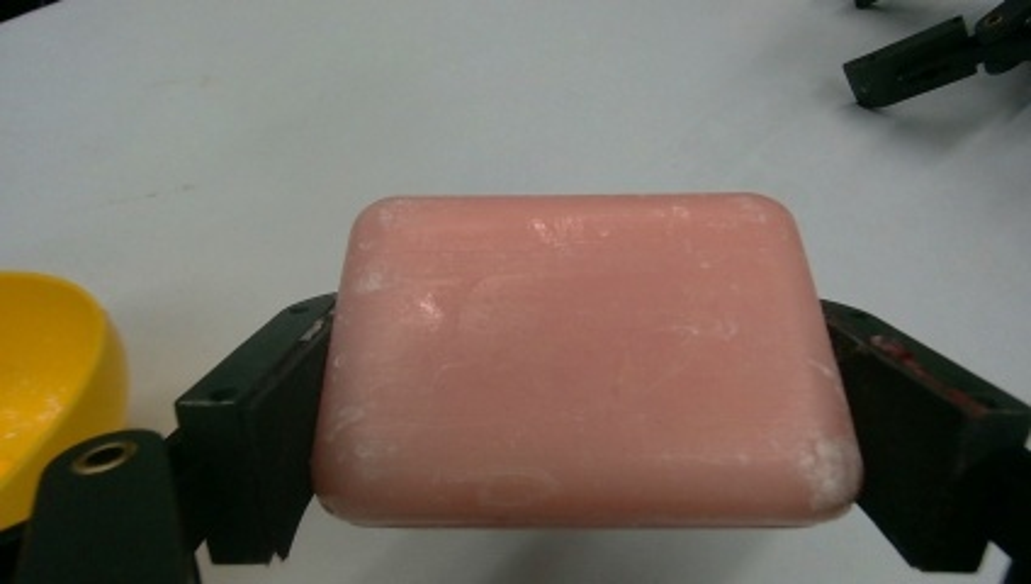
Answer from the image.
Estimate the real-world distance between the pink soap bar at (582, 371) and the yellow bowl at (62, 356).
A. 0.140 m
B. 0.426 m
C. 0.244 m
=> A
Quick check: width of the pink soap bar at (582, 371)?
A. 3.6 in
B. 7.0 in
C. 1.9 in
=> C
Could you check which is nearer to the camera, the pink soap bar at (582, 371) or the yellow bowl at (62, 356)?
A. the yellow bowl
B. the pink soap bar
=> B
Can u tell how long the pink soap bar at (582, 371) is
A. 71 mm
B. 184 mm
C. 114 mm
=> A
